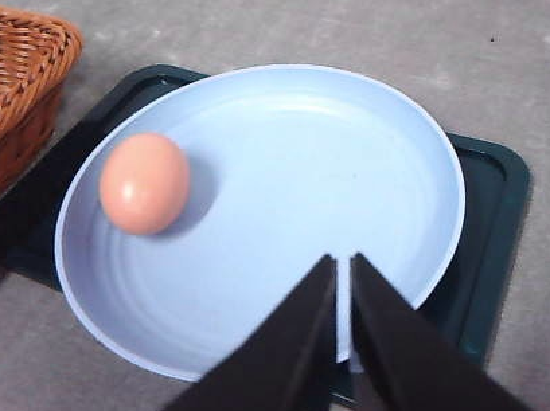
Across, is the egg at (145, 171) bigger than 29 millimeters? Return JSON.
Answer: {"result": true}
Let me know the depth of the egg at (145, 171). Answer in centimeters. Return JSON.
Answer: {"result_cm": 29.3}
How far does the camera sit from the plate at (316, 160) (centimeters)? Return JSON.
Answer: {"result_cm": 34.5}
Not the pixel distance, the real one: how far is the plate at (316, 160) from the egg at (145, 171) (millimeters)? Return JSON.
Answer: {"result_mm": 95}
